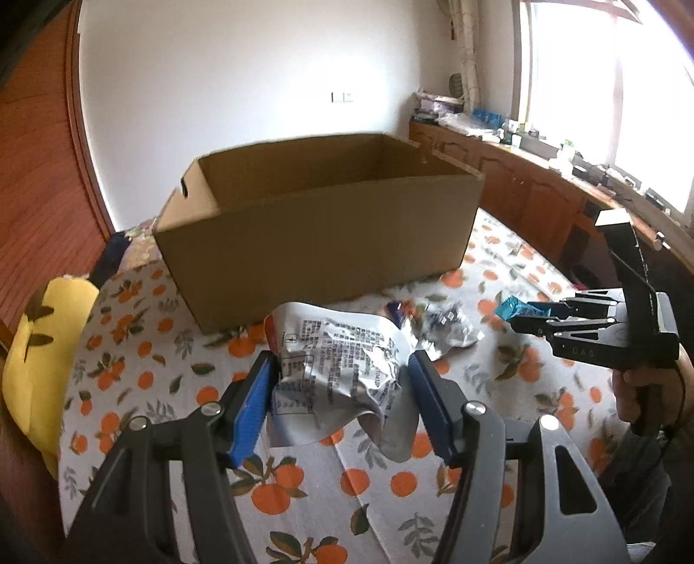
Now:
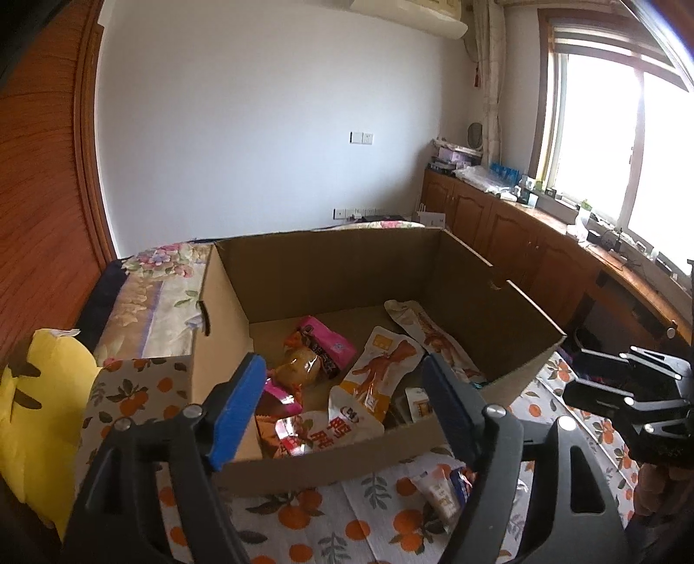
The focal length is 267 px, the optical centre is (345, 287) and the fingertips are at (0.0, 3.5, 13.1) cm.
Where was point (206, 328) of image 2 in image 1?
[184, 193]
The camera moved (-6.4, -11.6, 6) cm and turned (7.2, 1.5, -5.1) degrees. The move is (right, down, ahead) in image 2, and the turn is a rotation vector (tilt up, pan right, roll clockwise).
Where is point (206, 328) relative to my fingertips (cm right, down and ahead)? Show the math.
Match in image 1: (184, 193)
Lens distortion: too large to triangulate
Depth ≈ 18.4 cm
Right of the camera ≈ -10.7 cm
Down from the camera ≈ 3.1 cm
Offset = (right, down, depth) - fingertips = (-10.7, 3.1, 18.4) - (0.0, 3.5, 13.1) = (-10.7, -0.4, 5.3) cm
Is that point where the fingertips would close? no
